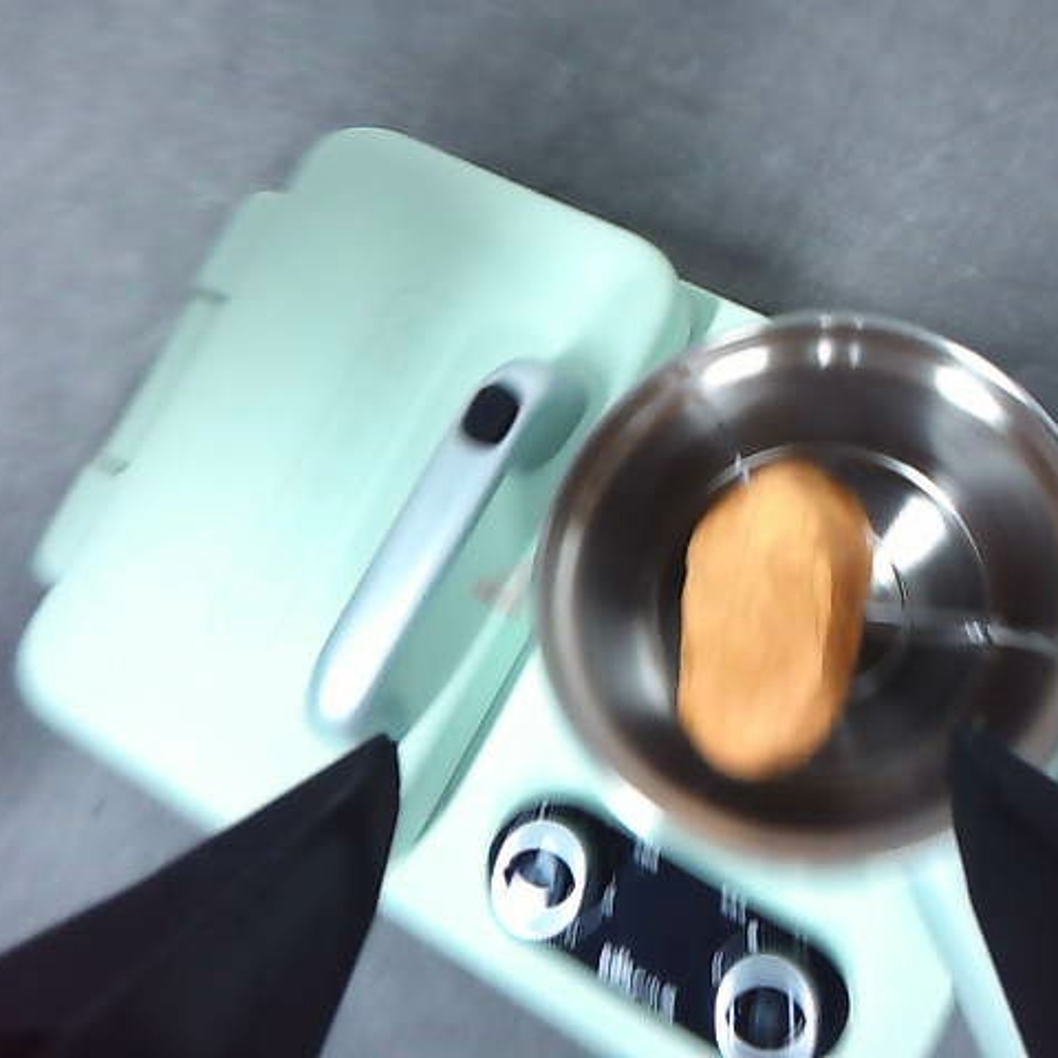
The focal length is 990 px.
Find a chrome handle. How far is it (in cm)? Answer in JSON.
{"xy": [525, 408], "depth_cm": 30.6}
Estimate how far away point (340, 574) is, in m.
0.35
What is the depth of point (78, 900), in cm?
43.6
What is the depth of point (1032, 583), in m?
0.27
